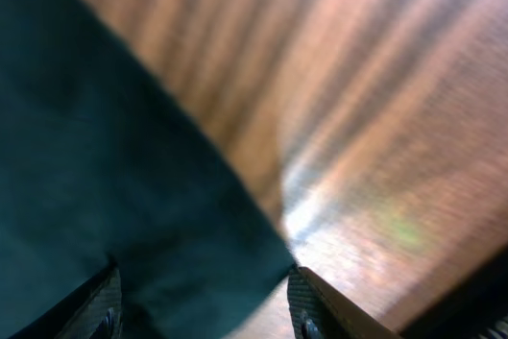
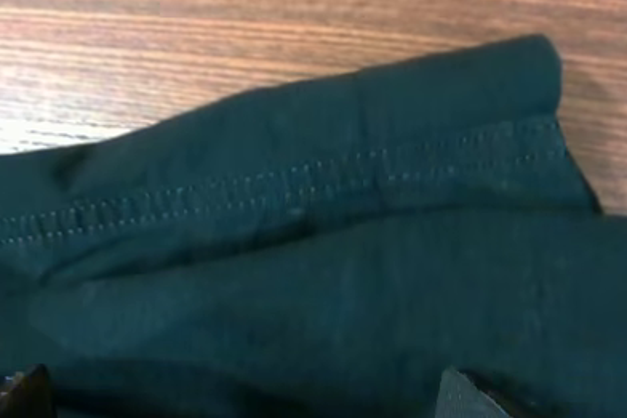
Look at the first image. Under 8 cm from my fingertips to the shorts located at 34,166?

Yes

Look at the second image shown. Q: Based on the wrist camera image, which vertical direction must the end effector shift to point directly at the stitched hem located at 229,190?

I'd say up.

